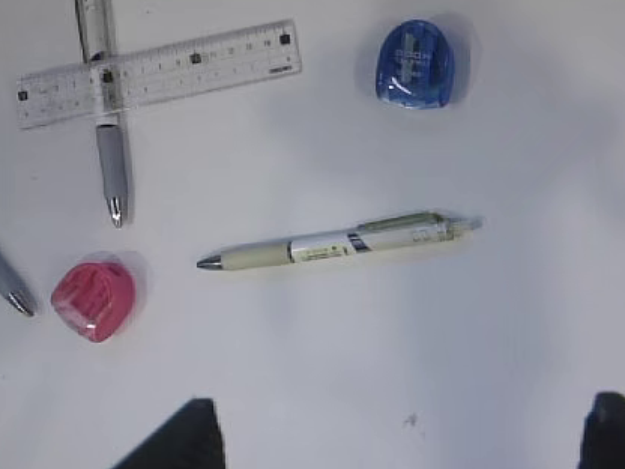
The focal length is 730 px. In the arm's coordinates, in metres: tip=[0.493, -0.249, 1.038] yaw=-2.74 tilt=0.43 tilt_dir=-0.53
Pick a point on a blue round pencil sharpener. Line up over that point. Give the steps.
Blue round pencil sharpener: pixel (416, 60)
Where the gripper would land: (518, 270)
Gap right in the picture ≈ -0.049 m
Gap up in the picture ≈ 0.101 m
Picture right, in the arm's axes = (cos(yaw), sin(yaw)) = (cos(-2.74), sin(-2.74)) = (-0.920, -0.391)
Picture up, in the arm's axes = (-sin(yaw), cos(yaw)) = (0.391, -0.920)
Move = gap right * picture right + gap up * picture up = -0.049 * (-0.920, -0.391) + 0.101 * (0.391, -0.920) = (0.085, -0.074) m
Goal = tip + move = (0.493, -0.249) + (0.085, -0.074) = (0.578, -0.323) m
Length of the move = sqrt(0.085^2 + (-0.074)^2) = 0.113 m
Lined up before moving (within 0.02 m)? 0.113 >= 0.02, so no
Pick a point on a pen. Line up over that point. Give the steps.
Pen: pixel (419, 229)
Where the gripper would land: (518, 270)
Gap right in the picture ≈ -0.047 m
Gap up in the picture ≈ 0.021 m
Picture right, in the arm's axes = (cos(yaw), sin(yaw)) = (cos(-2.74), sin(-2.74)) = (-0.920, -0.391)
Picture up, in the arm's axes = (-sin(yaw), cos(yaw)) = (0.391, -0.920)
Move = gap right * picture right + gap up * picture up = -0.047 * (-0.920, -0.391) + 0.021 * (0.391, -0.920) = (0.051, -0.001) m
Goal = tip + move = (0.493, -0.249) + (0.051, -0.001) = (0.544, -0.250) m
Length of the move = sqrt(0.051^2 + (-0.001)^2) = 0.051 m
Lined up before moving (within 0.02 m)? 0.051 >= 0.02, so no
